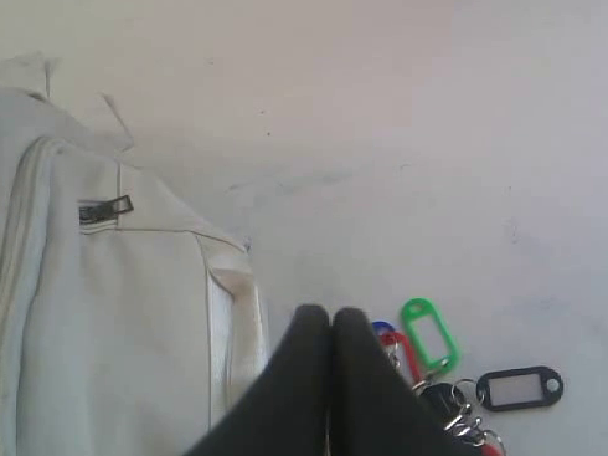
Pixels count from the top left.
Input: The key tags at 432,347 nearer to the lens than the point at 446,13?
Output: yep
Input: Range to the point at 365,6?
Output: I'd estimate 53.9 cm.
Input: In this image, is the point at 165,208 over 100 cm away from the camera?
Output: nope
Input: Is the point at 536,329 further away from the camera than the point at 241,76?
Output: nope
Input: how far between the point at 446,13 and the key tags at 432,347
Output: Best guess: 29.9 cm.
Input: I want to know how far the point at 263,190 is from the camera.
Output: Approximately 45.8 cm.
